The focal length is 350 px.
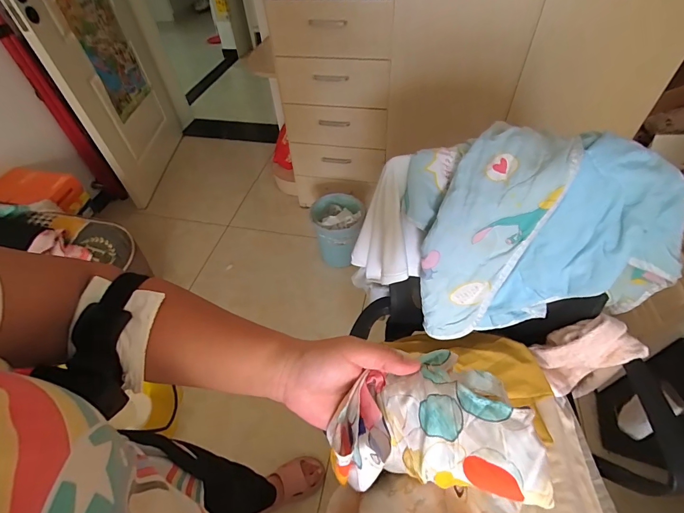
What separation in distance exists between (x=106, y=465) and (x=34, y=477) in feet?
0.13

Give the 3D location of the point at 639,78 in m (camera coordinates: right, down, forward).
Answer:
(0.980, -0.586, 1.143)

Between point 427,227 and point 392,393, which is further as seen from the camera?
point 427,227

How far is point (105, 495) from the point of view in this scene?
0.658 ft

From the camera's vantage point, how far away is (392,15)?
1.13 metres

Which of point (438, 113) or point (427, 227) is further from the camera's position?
point (438, 113)

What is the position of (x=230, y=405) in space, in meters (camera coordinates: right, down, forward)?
(-0.373, 0.499, 1.164)

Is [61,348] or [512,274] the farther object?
[512,274]

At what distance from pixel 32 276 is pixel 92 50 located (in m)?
1.90

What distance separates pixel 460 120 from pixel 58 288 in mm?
1439

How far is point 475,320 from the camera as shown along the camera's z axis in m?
0.72

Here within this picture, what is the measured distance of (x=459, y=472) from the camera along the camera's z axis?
0.23 m

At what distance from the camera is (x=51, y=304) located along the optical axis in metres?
0.27

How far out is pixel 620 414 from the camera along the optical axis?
980 millimetres

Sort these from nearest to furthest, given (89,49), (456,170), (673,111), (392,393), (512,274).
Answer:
1. (392,393)
2. (456,170)
3. (512,274)
4. (673,111)
5. (89,49)

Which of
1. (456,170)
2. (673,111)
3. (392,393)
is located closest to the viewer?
(392,393)

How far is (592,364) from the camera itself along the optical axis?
0.70 meters

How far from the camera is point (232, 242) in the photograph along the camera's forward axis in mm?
1735

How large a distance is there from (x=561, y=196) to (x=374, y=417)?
48.7cm

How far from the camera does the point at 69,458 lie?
191 millimetres

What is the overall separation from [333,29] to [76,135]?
139.5 centimetres

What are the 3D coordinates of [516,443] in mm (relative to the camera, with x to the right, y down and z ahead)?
(108, 115, 215)

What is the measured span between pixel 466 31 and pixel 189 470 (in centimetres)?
139.1
